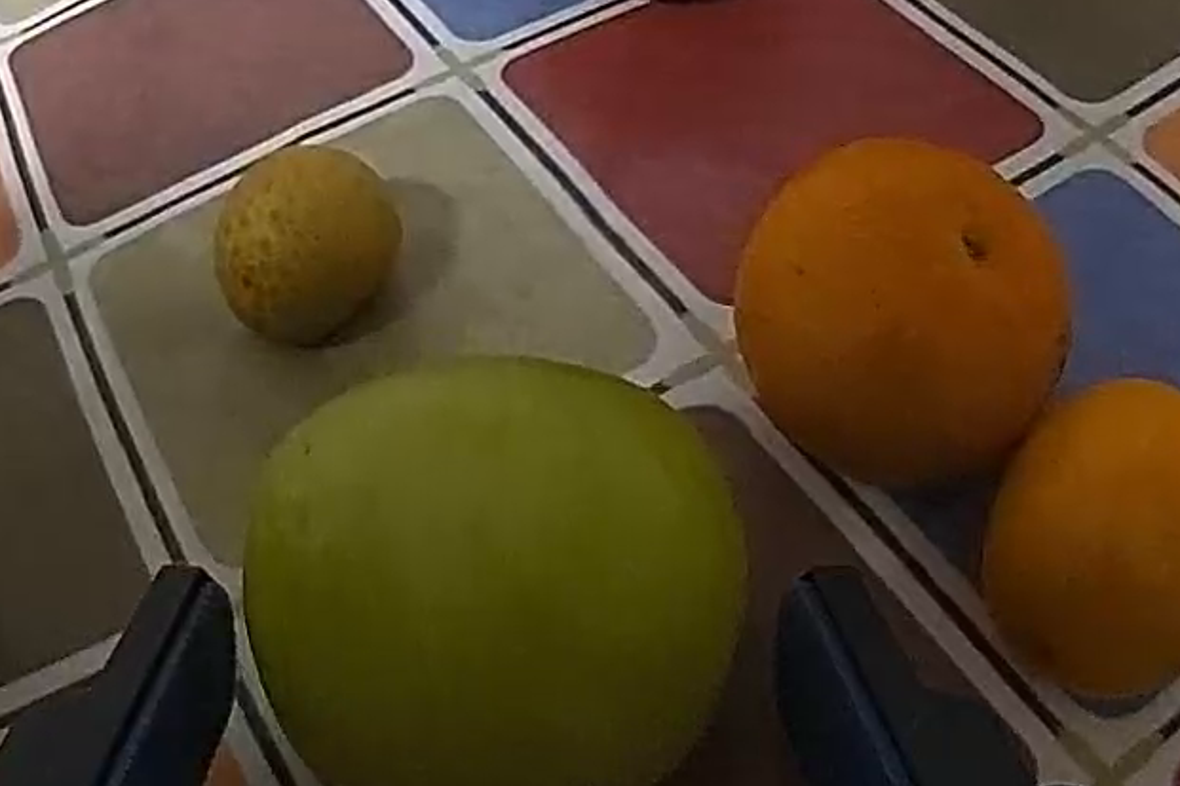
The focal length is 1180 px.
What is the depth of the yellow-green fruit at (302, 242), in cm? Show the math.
True size ~ 2.7 cm
Edge pixels: (248, 325), (358, 160)
Size in the image = sqrt((358 - 248)**2 + (325 - 160)**2) = 198 px
Depth = focal length * true size / size in the image = 1180 * 2.7 / 198 = 16.1 cm
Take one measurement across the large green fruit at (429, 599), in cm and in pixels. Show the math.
True size ~ 4.5 cm
Edge pixels: (244, 599), (743, 599)
Size in the image = 743 - 244 = 499 px
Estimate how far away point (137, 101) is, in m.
0.209
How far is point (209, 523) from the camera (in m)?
0.148
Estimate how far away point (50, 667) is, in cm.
13.6
